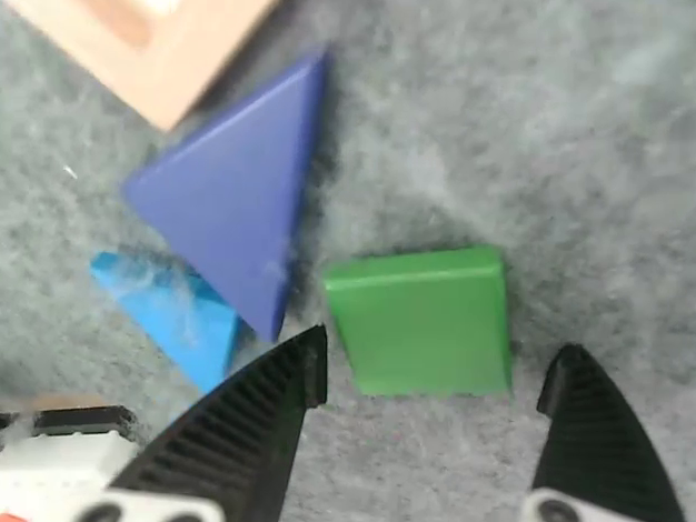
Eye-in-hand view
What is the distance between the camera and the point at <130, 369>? 14.2 cm
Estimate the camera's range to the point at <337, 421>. 13.9 cm
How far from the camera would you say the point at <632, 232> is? 9.2 cm
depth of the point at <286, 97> 7.8 cm
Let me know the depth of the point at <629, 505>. 7.4 cm
